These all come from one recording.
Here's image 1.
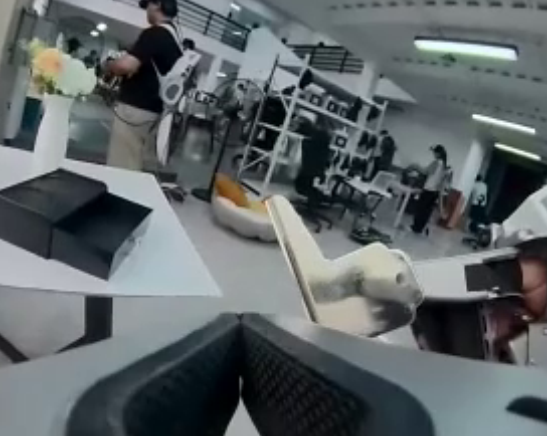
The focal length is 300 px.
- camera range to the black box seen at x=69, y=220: 477mm
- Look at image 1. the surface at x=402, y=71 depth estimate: 4776mm
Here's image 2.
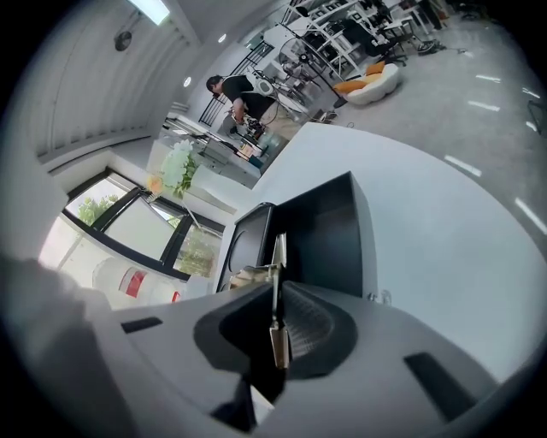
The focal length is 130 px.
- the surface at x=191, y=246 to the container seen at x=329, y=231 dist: 1767mm
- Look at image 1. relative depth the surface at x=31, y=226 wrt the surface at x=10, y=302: -647mm
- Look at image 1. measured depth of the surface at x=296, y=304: 2095mm
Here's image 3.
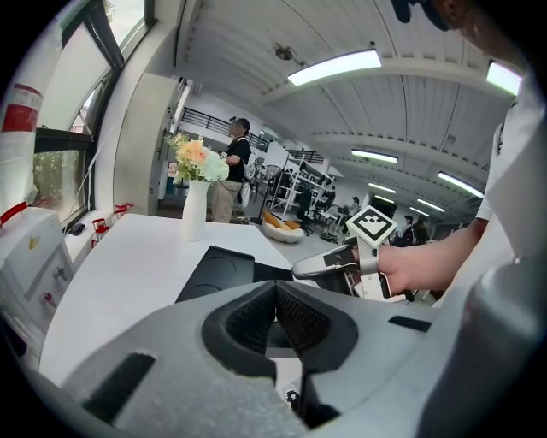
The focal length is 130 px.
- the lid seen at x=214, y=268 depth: 281mm
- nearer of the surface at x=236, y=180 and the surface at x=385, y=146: the surface at x=236, y=180
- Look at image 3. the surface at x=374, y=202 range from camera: 4946mm
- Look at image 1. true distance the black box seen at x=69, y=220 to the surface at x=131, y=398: 536mm
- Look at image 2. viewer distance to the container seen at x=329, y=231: 164mm
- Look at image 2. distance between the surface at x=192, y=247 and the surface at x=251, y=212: 1646mm
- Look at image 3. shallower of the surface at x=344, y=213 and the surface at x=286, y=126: the surface at x=286, y=126
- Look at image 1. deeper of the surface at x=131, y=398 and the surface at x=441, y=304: the surface at x=441, y=304
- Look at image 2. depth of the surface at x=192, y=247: 1451mm
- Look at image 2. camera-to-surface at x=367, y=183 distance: 158mm
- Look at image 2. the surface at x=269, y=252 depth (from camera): 173mm
